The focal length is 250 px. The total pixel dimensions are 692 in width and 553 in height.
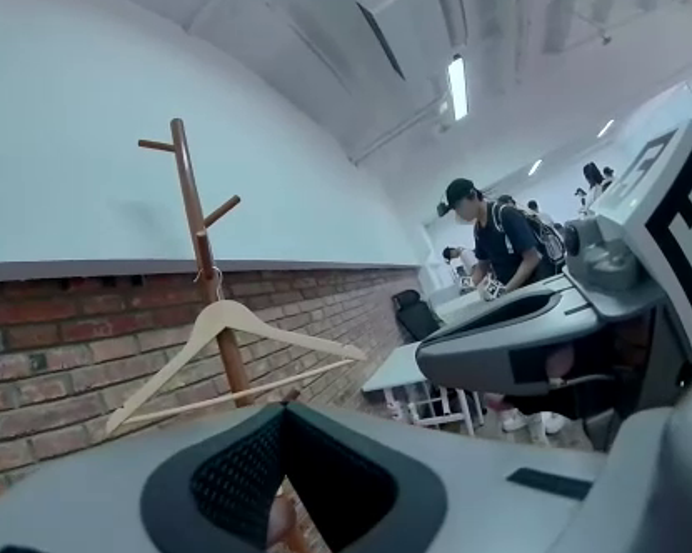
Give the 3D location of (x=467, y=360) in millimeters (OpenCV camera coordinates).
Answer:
(60, 40, 120)

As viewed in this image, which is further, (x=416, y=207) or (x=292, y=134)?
(x=416, y=207)

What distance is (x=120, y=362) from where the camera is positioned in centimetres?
40.7

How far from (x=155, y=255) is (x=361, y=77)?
2719 millimetres

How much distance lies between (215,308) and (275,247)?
1.893ft

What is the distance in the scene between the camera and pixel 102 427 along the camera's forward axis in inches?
12.35

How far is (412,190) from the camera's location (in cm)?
464.1

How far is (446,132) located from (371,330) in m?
3.74

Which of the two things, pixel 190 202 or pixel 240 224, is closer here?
pixel 190 202

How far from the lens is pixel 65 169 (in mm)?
313

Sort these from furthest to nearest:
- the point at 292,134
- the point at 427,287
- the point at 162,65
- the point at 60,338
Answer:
the point at 427,287 > the point at 292,134 > the point at 162,65 > the point at 60,338

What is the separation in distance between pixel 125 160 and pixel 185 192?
11.87 inches

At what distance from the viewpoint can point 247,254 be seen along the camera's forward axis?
756 mm

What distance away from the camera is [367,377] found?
1432mm

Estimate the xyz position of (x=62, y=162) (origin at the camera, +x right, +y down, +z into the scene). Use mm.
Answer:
(-604, -275, 306)

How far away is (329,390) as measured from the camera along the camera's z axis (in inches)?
42.13

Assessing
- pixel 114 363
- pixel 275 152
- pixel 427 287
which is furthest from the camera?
pixel 427 287

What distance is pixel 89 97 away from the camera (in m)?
0.40

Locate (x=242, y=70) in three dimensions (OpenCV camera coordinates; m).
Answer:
(-0.688, -1.608, 1.516)

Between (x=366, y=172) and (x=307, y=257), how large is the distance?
3.00 metres

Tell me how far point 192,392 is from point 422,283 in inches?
170.41

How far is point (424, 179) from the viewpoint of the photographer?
4491 mm

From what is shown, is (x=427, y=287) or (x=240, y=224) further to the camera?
(x=427, y=287)
